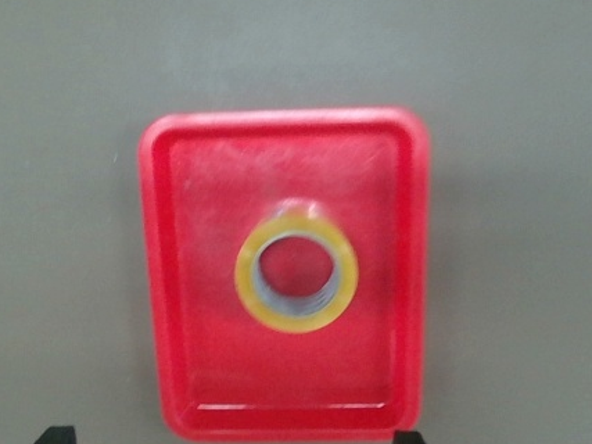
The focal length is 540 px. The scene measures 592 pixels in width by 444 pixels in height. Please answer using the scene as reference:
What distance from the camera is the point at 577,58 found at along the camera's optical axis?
0.505 meters

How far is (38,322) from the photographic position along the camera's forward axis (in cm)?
55.7

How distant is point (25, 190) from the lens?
1.742 feet

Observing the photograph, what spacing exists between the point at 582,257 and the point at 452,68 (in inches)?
8.97

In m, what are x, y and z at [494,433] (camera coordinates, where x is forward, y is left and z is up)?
(0.576, -0.214, -0.229)

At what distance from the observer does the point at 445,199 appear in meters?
0.530

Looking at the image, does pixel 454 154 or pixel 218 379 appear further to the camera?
pixel 218 379

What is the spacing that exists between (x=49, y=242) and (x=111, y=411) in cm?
19.8

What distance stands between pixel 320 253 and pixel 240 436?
0.688ft

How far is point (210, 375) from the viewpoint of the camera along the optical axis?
0.567m

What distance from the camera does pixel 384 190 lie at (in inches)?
20.80

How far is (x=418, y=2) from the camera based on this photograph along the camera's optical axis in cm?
49.7

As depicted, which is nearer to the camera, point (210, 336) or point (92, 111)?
point (92, 111)

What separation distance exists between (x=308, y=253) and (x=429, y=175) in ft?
0.457

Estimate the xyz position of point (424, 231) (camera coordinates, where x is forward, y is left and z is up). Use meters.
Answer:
(0.512, -0.121, -0.009)

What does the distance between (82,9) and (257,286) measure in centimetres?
30.6

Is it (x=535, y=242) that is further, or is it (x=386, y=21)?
(x=535, y=242)

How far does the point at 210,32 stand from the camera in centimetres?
50.2

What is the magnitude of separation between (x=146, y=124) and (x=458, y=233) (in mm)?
323

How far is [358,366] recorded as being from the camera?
56.3 cm

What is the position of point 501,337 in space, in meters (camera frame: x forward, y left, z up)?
(0.556, -0.212, -0.120)
